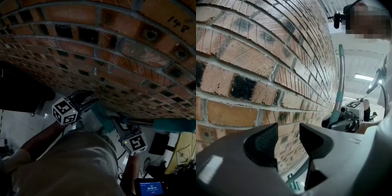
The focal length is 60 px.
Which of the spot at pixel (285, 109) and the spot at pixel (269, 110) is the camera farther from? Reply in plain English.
The spot at pixel (285, 109) is the farther one.
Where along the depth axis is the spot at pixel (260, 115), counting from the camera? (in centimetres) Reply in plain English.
Maybe 12.7 cm.
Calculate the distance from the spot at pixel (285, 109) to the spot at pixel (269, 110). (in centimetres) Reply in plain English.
About 5.8 cm apart.
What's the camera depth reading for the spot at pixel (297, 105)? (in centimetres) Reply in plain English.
It's 24.0 cm away.
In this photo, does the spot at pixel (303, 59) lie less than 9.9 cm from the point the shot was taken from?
no
